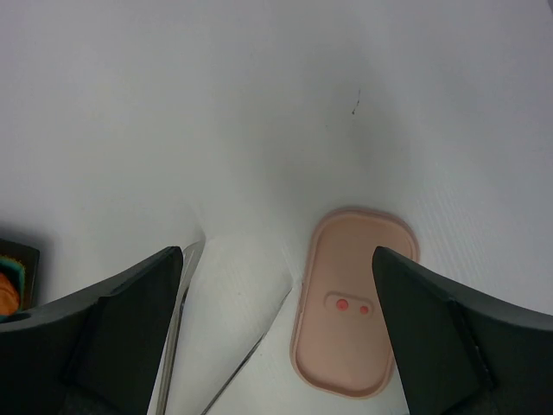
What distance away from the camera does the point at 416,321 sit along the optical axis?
0.337 ft

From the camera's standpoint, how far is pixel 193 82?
0.350 meters

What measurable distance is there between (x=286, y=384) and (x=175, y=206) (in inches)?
8.76

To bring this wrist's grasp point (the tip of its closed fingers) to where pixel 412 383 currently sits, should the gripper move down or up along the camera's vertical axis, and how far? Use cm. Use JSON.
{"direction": "down", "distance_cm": 3.6}

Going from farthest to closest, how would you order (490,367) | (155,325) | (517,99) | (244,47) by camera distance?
(244,47), (517,99), (155,325), (490,367)

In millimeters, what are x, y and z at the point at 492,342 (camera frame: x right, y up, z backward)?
(42, -26, -66)

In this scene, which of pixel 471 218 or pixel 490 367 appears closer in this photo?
pixel 490 367

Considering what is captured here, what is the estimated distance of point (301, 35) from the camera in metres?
0.325

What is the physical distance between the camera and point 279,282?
0.347 metres

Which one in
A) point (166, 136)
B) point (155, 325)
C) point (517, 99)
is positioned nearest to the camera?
point (155, 325)

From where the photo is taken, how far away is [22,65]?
0.390 meters

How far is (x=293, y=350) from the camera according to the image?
0.346 m

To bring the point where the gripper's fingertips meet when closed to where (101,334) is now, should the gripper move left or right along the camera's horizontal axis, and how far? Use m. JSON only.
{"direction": "left", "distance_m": 0.043}

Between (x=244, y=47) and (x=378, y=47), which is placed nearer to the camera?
(x=378, y=47)

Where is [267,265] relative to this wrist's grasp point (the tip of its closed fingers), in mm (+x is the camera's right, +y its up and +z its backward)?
(-11, -37, -199)

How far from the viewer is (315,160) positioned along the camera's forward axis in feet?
1.085

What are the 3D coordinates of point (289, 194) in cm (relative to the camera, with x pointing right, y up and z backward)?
(1.0, 1.6, -33.8)

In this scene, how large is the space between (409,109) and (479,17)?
95mm

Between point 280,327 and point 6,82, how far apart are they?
0.425m

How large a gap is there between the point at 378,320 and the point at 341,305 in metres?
0.037

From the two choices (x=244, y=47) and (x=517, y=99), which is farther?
(x=244, y=47)

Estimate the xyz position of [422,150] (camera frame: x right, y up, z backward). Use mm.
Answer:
(131, 56, -311)

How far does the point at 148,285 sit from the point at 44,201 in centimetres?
37.1

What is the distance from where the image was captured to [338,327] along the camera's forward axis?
336mm

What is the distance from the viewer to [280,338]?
0.352 meters

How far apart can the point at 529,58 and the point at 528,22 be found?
2.9 cm

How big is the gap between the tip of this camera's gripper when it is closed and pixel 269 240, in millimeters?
197
